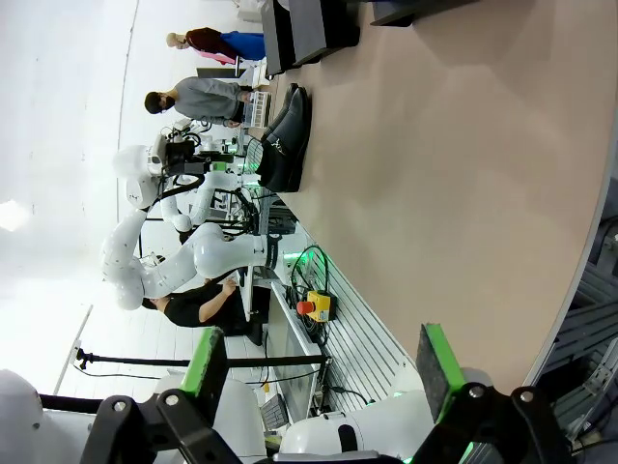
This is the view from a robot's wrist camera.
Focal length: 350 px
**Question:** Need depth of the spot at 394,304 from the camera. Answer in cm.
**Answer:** ~44.9 centimetres

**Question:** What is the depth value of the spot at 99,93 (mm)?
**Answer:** ~3601 millimetres

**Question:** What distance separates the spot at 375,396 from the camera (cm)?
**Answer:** ~73.1 centimetres

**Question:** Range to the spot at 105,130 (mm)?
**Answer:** ~3771 millimetres

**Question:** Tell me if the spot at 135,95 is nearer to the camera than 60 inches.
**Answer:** Nope

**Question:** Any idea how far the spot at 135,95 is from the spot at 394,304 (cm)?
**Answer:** ~449.6 centimetres

